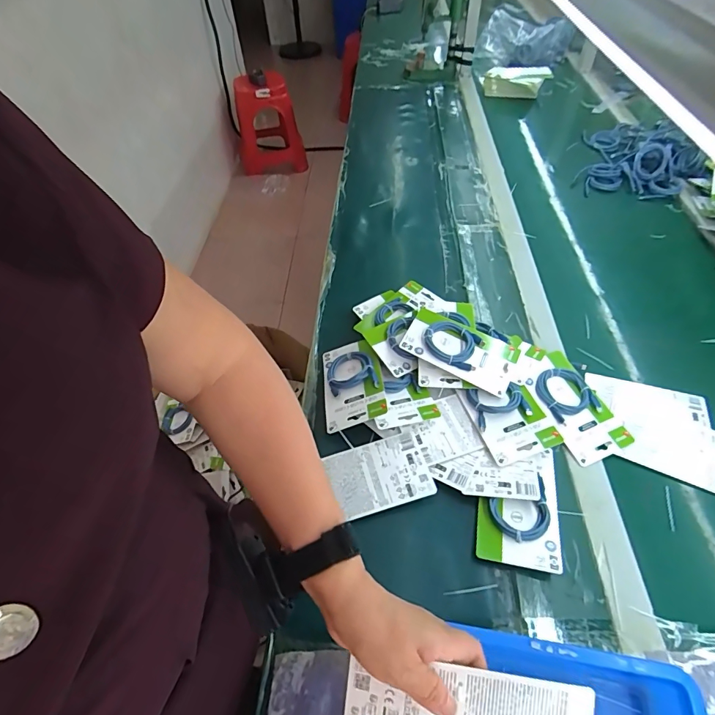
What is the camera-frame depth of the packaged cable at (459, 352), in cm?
67.6
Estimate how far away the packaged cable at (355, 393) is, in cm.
68.3
